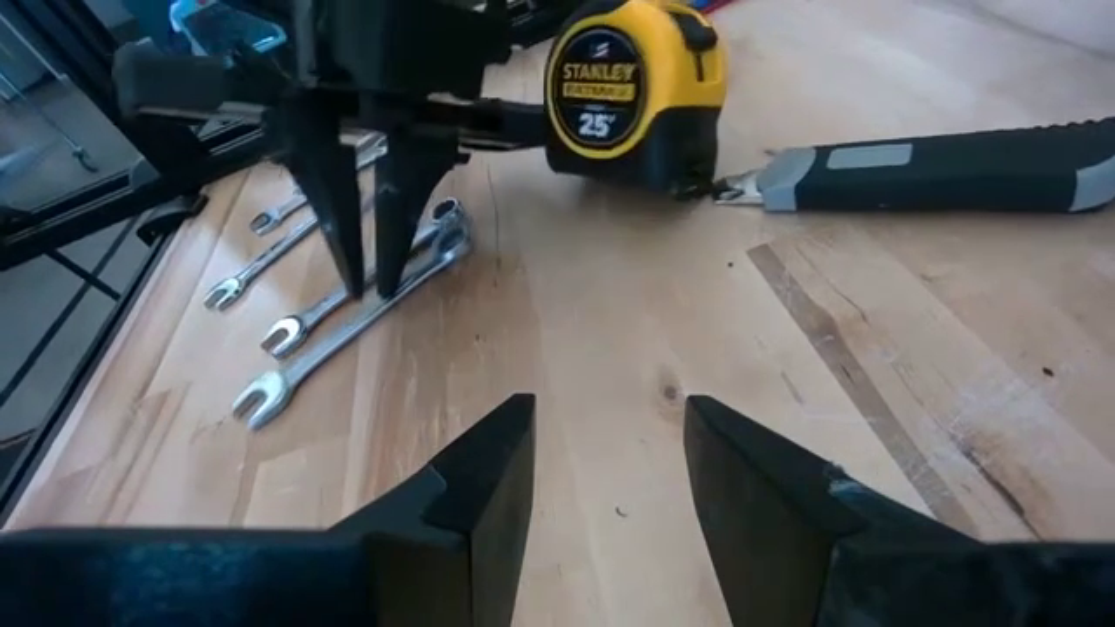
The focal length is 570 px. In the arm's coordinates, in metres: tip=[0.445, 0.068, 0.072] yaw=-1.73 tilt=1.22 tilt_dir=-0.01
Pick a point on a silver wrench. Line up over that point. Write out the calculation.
Silver wrench: at (269, 215)
Spot straight below the gripper: (696, 565)
Error right in the picture: about -0.252 m
Error up in the picture: about 0.277 m
Picture right, in the arm's axes = (cos(yaw), sin(yaw)) = (cos(-1.73), sin(-1.73)) = (-0.159, -0.987)
Picture up, in the arm's axes = (-sin(yaw), cos(yaw)) = (0.987, -0.159)
Move = error right * picture right + error up * picture up = -0.252 * (-0.159, -0.987) + 0.277 * (0.987, -0.159) = (0.313, 0.205) m
New position = tip + move = (0.445, 0.068) + (0.313, 0.205) = (0.758, 0.273) m
Distance to move = sqrt(0.313^2 + 0.205^2) = 0.374 m
Lined up already (within 0.02 m)? 0.374 >= 0.02, so no
